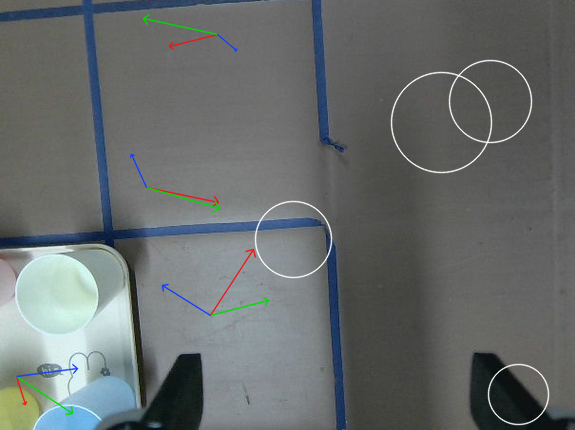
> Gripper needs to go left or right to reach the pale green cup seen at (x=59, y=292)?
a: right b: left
b: left
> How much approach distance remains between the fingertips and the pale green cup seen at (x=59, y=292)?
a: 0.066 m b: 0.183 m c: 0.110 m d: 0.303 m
d: 0.303 m
